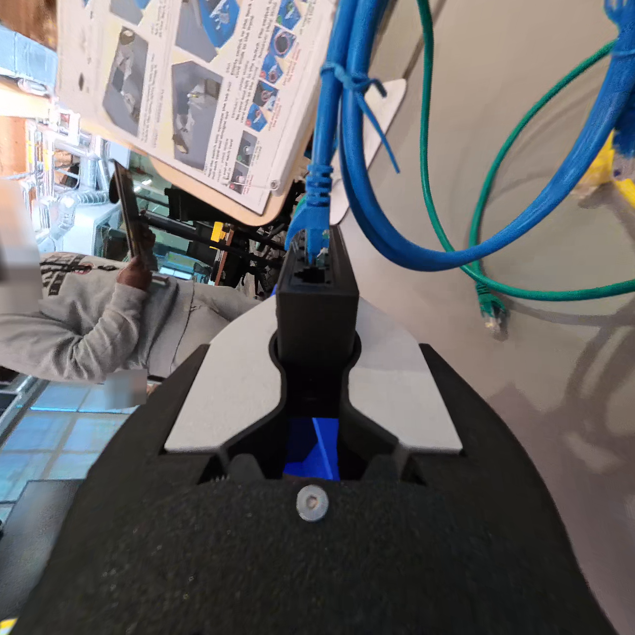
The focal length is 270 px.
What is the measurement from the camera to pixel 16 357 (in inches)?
29.10

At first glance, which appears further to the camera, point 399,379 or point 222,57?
point 222,57

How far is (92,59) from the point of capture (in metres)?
0.408

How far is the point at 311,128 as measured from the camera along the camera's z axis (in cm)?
36.7

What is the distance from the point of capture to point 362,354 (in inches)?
3.50

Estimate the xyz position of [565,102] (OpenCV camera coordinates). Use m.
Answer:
(0.181, -0.157, 0.195)

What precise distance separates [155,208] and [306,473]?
5960 millimetres

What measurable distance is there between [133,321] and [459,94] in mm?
940

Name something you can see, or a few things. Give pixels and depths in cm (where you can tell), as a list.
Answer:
- black switch (317, 295): 7.5 cm
- grey sweatshirt (86, 309): 86.3 cm
- blue cord (317, 213)
- wooden board (270, 210): 41.5 cm

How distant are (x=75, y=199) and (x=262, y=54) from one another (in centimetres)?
538.0

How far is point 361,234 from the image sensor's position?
40.2 centimetres

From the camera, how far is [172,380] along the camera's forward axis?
0.079 metres

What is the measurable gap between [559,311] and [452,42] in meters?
0.355

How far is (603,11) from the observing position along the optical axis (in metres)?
0.188

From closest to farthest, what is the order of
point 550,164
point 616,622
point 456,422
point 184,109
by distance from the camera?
point 456,422 < point 616,622 < point 550,164 < point 184,109

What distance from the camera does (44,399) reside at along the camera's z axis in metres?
4.939

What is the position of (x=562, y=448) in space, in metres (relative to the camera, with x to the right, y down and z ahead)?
(0.142, 0.076, 0.155)

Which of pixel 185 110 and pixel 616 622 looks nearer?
pixel 616 622
